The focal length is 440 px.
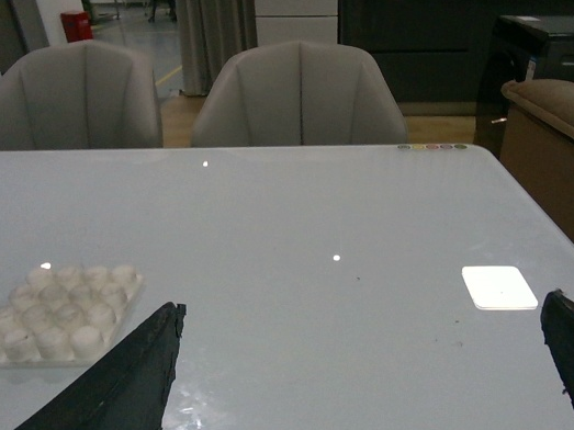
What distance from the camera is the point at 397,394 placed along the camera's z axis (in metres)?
0.384

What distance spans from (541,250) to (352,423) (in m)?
0.366

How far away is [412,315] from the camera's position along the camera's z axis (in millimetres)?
468

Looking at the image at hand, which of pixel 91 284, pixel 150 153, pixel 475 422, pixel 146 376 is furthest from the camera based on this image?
pixel 150 153

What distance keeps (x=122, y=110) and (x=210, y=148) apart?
0.238 m

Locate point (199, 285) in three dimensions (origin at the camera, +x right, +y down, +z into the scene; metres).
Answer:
(-0.103, 0.083, 0.522)

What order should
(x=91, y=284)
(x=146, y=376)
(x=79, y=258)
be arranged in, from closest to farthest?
(x=146, y=376) < (x=91, y=284) < (x=79, y=258)

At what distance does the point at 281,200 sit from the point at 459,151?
388 mm

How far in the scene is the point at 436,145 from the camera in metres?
0.876

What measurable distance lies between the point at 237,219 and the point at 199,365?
275 mm

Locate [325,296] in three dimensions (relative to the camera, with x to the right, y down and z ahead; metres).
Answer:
(0.044, 0.093, 0.500)

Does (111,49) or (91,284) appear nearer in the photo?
(91,284)

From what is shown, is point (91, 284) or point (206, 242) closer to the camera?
point (91, 284)

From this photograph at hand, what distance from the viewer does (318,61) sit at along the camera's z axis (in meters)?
0.969

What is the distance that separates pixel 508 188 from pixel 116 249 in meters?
0.616

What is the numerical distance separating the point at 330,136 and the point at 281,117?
0.121 meters

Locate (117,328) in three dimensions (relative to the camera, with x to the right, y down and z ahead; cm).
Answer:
(-17.1, 11.5, 45.2)

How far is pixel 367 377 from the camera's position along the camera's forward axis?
400mm

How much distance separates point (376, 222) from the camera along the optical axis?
63.6 cm

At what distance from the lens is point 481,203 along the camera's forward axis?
672mm

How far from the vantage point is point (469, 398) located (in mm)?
375

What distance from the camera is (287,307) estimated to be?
0.486 meters

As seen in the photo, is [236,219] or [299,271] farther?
[236,219]
